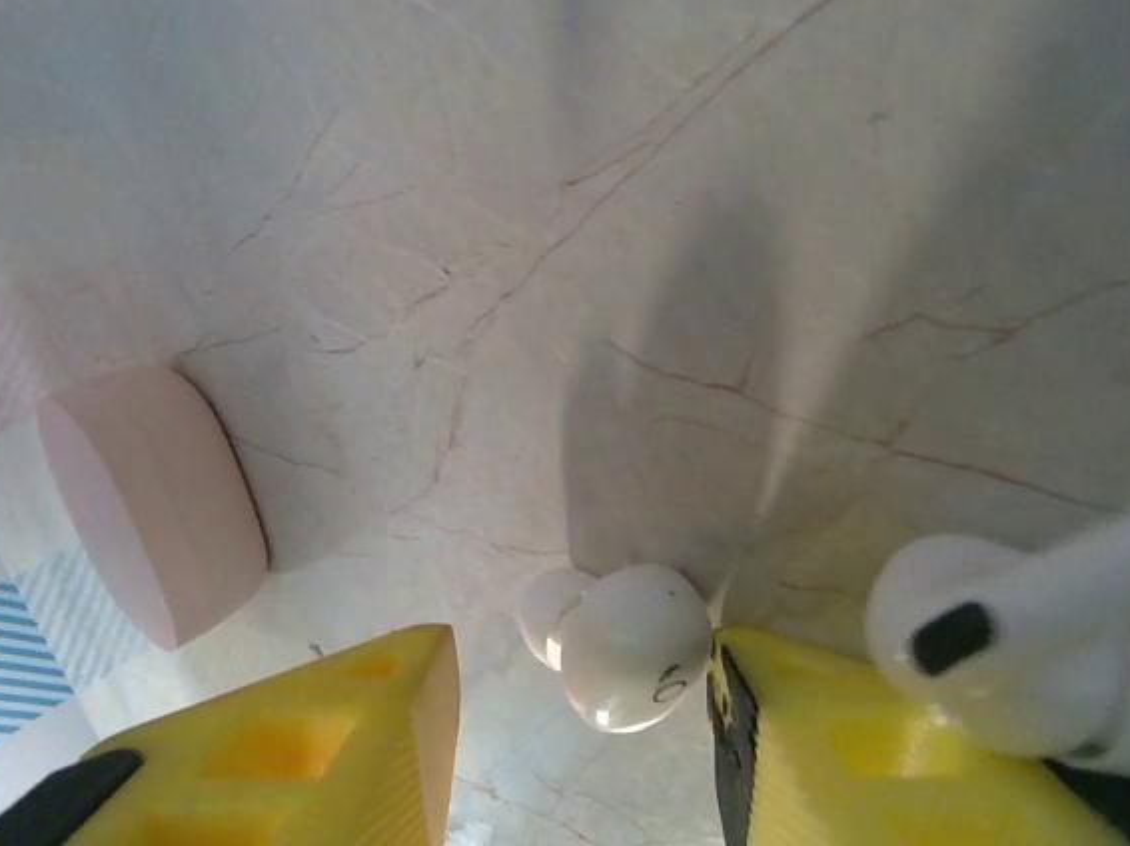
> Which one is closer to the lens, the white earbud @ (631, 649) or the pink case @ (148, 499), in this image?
the white earbud
